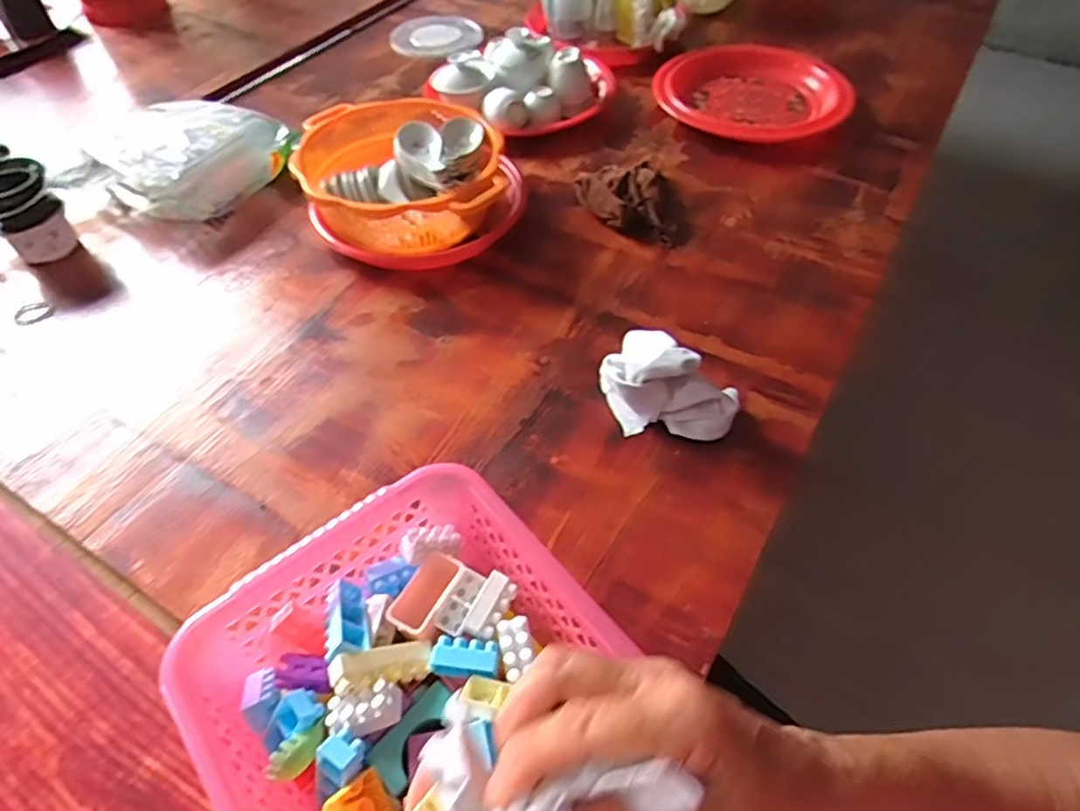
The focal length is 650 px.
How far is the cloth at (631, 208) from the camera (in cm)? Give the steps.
Endpoints: (579, 203), (681, 203)
Physical size: about 11.6 cm
Size in the image = 681 - 579 = 102 px
Depth = focal length * physical size / size in the image = 650 * 11.6 / 102 = 73.9 cm
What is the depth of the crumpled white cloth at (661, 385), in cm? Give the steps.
Endpoints: (601, 390), (738, 391)
Physical size: about 11.5 cm
Size in the image = sqrt((738 - 601)^2 + (391 - 390)^2) = 137 px
Depth = focal length * physical size / size in the image = 650 * 11.5 / 137 = 54.6 cm
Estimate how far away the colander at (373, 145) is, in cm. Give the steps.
Endpoints: (292, 175), (505, 175)
Physical size: about 23.7 cm
Size in the image = 505 - 292 = 213 px
Depth = focal length * physical size / size in the image = 650 * 23.7 / 213 = 72.3 cm
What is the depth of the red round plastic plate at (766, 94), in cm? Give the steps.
Endpoints: (651, 84), (855, 103)
Physical size: about 27.0 cm
Size in the image = sqrt((855 - 651)^2 + (103 - 84)^2) = 205 px
Depth = focal length * physical size / size in the image = 650 * 27.0 / 205 = 85.6 cm
